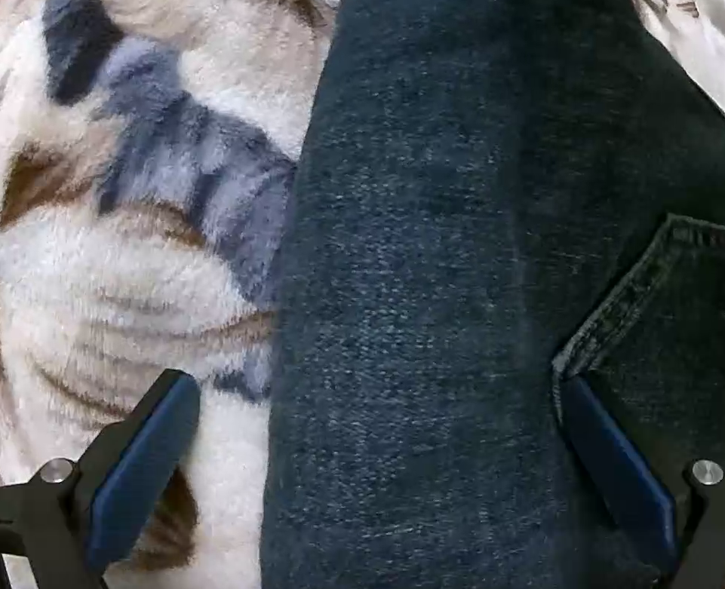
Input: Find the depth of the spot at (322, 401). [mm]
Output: 97 millimetres
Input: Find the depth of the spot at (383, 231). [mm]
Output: 100 millimetres
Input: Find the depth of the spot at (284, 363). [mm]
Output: 104 millimetres
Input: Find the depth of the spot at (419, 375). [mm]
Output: 96 millimetres
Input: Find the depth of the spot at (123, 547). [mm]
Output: 68 millimetres
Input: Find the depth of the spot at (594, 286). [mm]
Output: 113 millimetres
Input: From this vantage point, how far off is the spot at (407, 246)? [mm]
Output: 100 millimetres
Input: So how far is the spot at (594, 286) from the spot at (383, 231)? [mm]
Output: 60 millimetres
